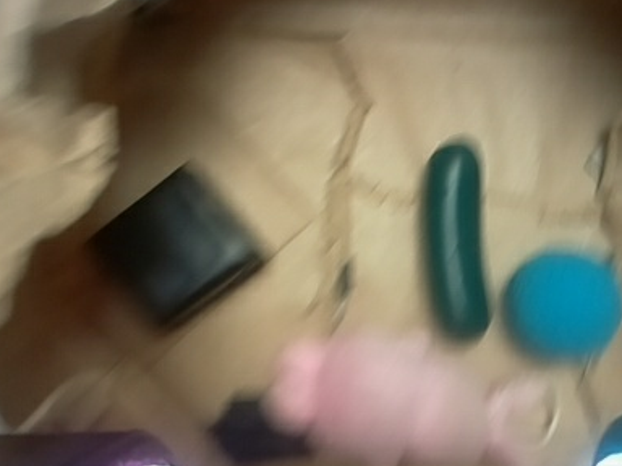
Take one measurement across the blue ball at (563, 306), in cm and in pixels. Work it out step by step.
Real size ≈ 4.0 cm
Edges: (563, 251), (563, 358)
Size in the image = 358 − 251 = 107 px
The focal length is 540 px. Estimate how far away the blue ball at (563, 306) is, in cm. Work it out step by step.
Depth = focal length × real size ÷ size in the image = 540 × 4.0 ÷ 107 = 20.2 cm
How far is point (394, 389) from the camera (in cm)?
19.1
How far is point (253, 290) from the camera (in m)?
0.210
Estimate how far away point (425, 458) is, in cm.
19.3
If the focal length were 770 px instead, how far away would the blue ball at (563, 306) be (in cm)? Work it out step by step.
Depth = focal length × real size ÷ size in the image = 770 × 4.0 ÷ 107 = 28.8 cm
